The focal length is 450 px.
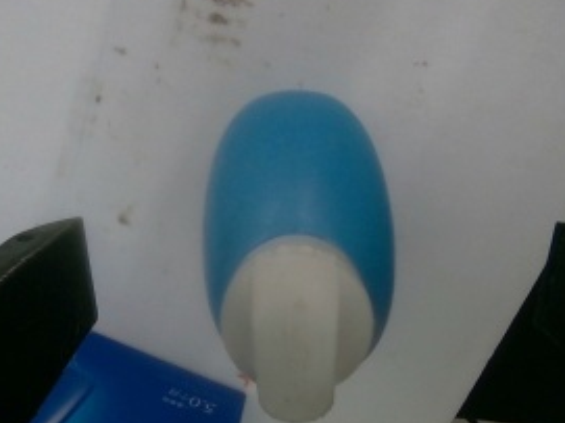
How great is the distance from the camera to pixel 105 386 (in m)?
0.266

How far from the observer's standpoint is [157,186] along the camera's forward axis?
281mm

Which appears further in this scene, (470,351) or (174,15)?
(470,351)

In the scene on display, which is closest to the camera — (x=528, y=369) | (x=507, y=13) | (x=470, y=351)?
(x=507, y=13)

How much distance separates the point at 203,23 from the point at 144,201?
11.2 centimetres

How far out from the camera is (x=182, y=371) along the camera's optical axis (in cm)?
30.5

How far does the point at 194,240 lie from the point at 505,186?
192mm

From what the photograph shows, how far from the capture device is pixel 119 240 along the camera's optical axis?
0.952 feet

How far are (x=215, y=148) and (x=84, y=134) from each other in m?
0.082

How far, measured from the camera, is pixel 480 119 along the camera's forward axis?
26.4 centimetres

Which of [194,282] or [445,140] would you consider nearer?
[445,140]

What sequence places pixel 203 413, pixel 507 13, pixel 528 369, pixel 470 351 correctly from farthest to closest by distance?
pixel 528 369 → pixel 470 351 → pixel 203 413 → pixel 507 13

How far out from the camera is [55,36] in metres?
0.263

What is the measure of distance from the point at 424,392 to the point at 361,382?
43 mm

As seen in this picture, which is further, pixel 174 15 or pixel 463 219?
pixel 463 219

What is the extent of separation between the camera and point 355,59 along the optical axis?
0.259 metres

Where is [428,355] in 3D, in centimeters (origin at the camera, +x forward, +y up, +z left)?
(29.9, -9.5, -9.6)

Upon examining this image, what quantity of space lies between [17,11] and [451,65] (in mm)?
252

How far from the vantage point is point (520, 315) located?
29.9cm

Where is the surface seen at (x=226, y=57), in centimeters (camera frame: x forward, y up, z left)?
(26.2, 8.9, 3.3)

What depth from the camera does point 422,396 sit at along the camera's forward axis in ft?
1.003

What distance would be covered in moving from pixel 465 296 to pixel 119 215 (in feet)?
0.743

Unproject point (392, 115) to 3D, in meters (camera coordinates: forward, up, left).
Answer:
(0.266, 0.056, -0.064)
